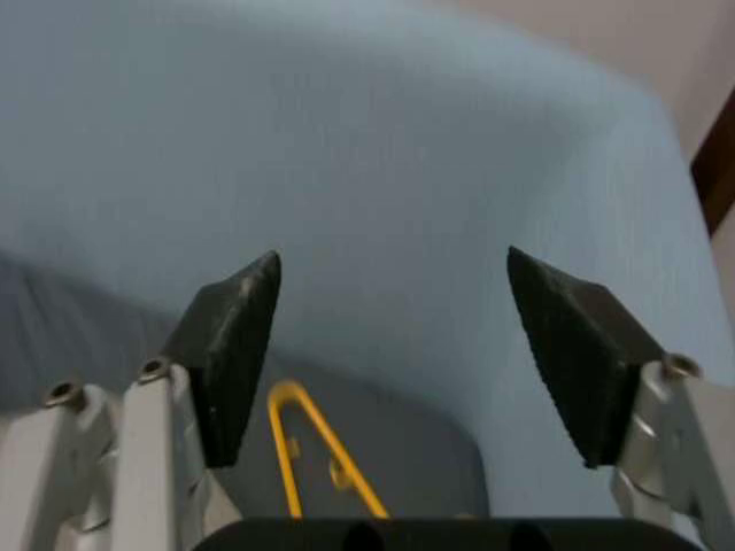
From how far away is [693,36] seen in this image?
1.466 ft

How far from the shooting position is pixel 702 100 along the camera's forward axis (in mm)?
463

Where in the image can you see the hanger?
[287, 392]

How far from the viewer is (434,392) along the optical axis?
1.712ft

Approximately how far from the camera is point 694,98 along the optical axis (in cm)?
46.4

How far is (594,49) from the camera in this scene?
0.479 meters

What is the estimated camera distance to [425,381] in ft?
1.710

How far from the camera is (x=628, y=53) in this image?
18.50 inches

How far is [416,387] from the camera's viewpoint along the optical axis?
0.528 m
